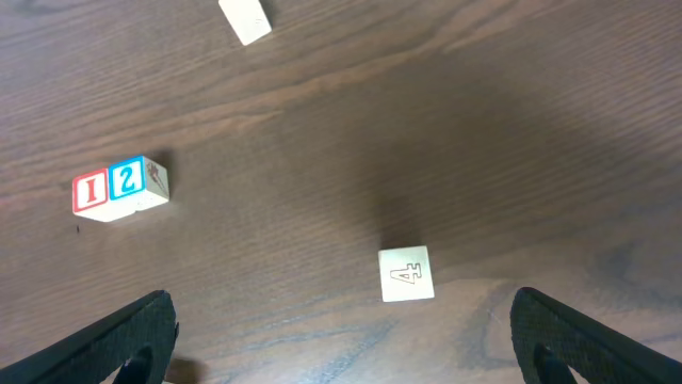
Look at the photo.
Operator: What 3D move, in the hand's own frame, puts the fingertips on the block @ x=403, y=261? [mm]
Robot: 38 to the right, then 53 down, then 99 forward
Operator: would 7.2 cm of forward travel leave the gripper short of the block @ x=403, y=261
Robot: Yes.
